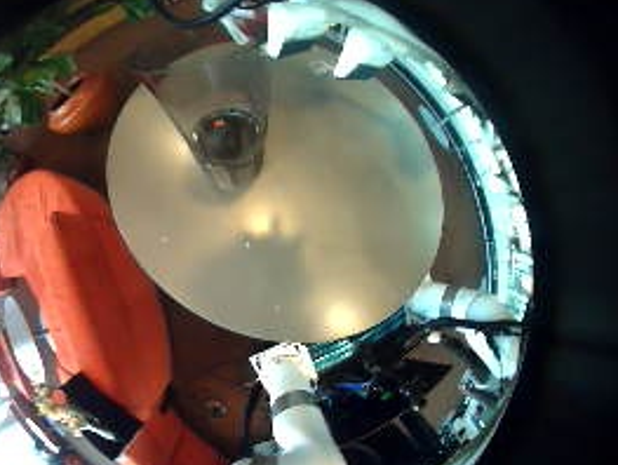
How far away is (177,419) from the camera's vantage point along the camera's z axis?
0.580 metres

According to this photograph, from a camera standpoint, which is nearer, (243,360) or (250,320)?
(250,320)

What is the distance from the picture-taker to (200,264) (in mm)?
275

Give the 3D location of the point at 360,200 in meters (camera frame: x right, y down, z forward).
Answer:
(0.109, -0.066, 0.397)

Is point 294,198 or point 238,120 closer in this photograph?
point 238,120

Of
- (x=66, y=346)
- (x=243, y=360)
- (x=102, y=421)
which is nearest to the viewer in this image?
(x=102, y=421)

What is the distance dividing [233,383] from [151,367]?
0.639 m

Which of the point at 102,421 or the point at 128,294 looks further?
the point at 128,294

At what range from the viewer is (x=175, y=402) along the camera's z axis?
25.82 inches

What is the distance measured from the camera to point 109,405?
12.7cm

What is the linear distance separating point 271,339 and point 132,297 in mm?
801

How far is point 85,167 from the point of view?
671 millimetres

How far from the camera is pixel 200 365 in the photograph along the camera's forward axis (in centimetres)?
80.1

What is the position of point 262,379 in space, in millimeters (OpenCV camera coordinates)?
(-79, 361, 338)

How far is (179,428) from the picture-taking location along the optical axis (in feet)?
1.761

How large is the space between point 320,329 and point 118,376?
775 millimetres

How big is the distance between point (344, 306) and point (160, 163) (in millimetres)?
477

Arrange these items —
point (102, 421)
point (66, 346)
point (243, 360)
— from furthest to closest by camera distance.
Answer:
point (243, 360) > point (66, 346) > point (102, 421)

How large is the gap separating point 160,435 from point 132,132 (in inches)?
65.78

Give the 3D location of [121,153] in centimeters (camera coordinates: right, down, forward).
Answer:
(-38.0, -22.6, 24.2)

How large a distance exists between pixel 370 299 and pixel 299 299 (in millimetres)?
159

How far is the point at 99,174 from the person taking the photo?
0.728m

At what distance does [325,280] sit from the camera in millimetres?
350
